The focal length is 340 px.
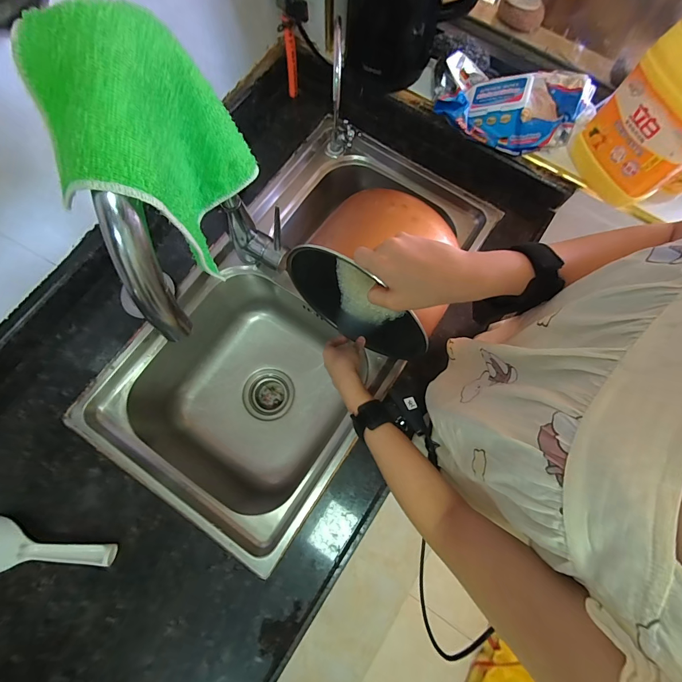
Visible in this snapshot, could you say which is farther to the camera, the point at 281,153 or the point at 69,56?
the point at 281,153

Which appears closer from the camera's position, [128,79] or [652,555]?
[652,555]

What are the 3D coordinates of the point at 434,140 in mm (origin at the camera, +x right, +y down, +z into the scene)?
(179, -385, 643)

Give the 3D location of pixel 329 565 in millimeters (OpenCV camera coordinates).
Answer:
(-16, 311, 465)

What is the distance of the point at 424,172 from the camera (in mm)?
651

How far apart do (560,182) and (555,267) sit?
1.320 ft

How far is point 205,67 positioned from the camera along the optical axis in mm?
549

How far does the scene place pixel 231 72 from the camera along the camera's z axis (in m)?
0.592

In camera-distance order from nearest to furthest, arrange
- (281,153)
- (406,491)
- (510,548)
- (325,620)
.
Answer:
(510,548) < (406,491) < (281,153) < (325,620)

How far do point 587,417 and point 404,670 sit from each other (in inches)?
51.72

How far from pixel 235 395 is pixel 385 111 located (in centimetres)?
64.3

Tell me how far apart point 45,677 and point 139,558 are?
165 millimetres

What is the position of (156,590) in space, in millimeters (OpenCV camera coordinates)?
(-250, 338, 454)

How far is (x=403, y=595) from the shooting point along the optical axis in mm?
1093

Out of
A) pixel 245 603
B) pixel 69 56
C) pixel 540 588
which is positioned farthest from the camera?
pixel 245 603

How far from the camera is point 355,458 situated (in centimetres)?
50.0

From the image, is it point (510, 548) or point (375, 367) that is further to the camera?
point (375, 367)

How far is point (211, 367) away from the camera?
2.361 feet

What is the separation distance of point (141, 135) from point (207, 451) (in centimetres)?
58.6

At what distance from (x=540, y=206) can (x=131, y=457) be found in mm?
818

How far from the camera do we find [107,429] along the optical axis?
20.43 inches

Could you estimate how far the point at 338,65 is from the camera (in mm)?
442

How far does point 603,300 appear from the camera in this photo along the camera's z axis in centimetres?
22.9
